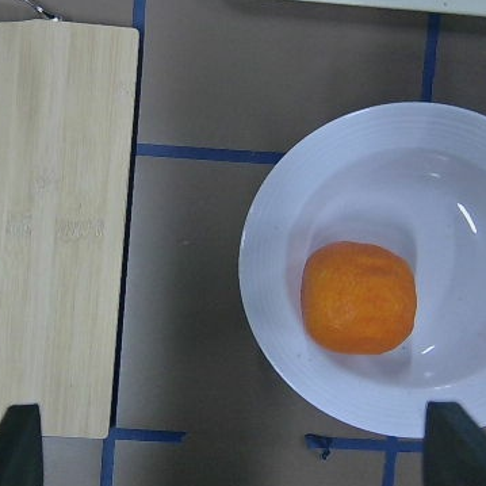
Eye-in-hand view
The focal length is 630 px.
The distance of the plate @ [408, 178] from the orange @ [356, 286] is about 0.10 m.
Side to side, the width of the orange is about 0.09 m.
